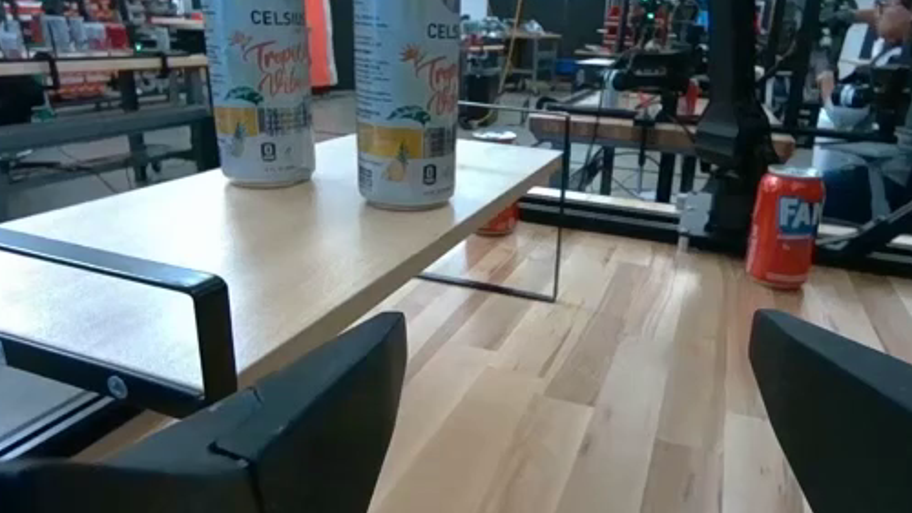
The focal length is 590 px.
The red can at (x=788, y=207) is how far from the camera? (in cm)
61.2 cm

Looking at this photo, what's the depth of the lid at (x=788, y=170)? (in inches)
25.0 in

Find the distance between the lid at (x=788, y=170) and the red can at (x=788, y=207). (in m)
0.048 m

